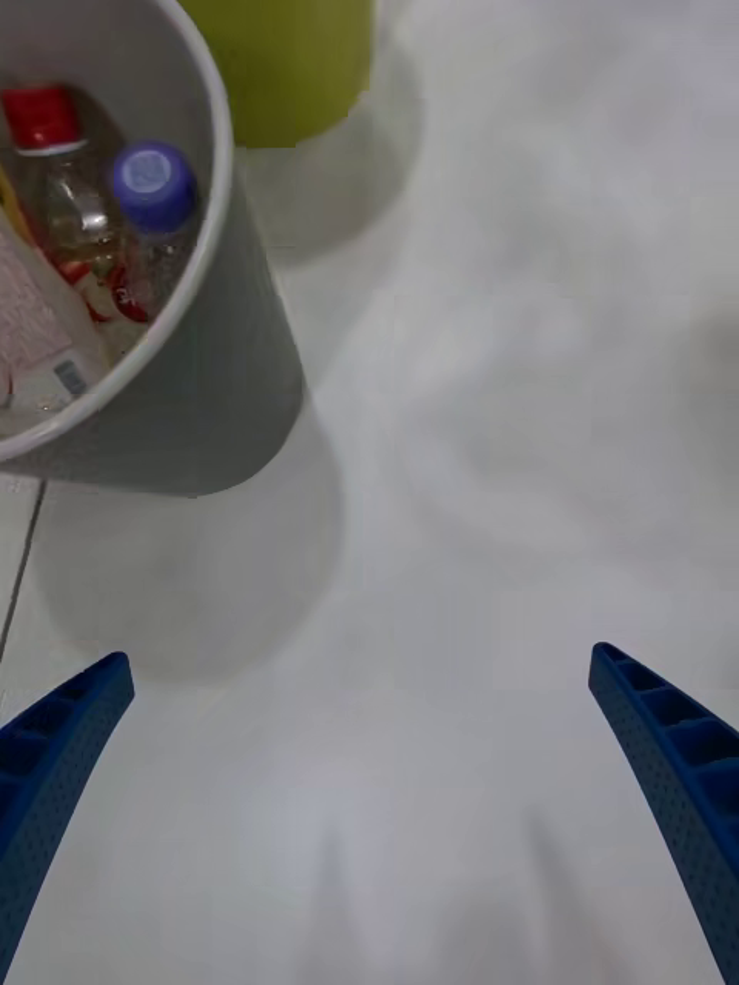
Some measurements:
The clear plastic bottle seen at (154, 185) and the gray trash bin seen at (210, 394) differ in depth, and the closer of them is the clear plastic bottle.
